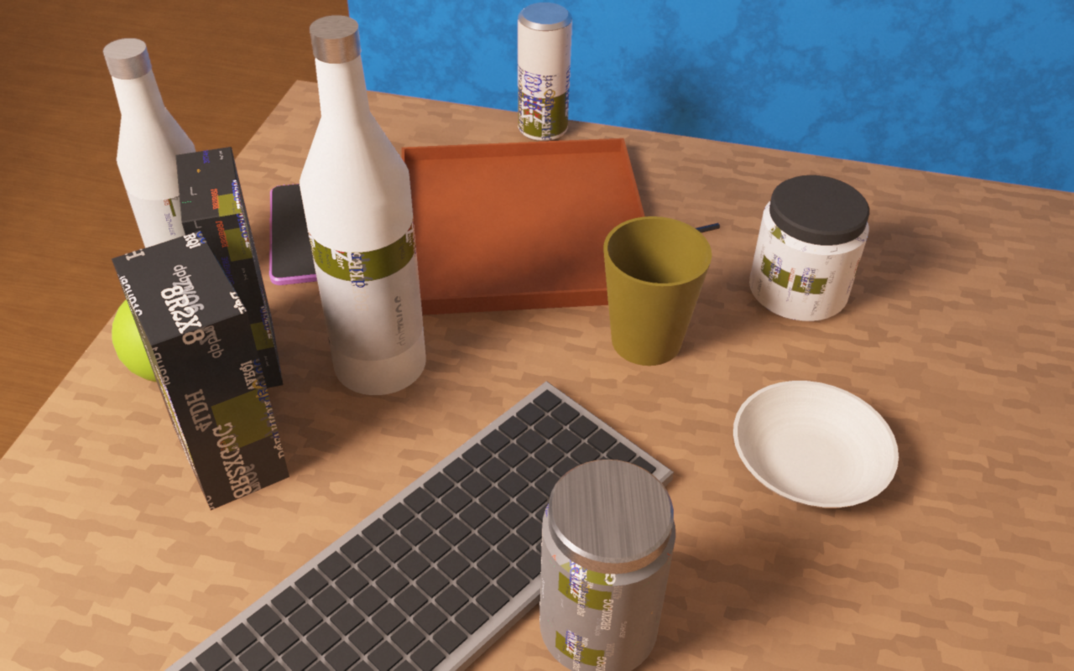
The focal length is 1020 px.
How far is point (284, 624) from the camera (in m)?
0.66
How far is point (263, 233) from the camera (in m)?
0.96
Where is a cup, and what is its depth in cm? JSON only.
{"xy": [652, 306], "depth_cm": 78.9}
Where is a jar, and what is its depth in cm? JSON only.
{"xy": [605, 565], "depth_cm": 56.3}
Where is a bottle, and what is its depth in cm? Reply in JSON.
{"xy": [361, 226], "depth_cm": 70.1}
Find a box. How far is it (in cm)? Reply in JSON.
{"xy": [205, 366], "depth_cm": 65.2}
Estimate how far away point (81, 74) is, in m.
2.82
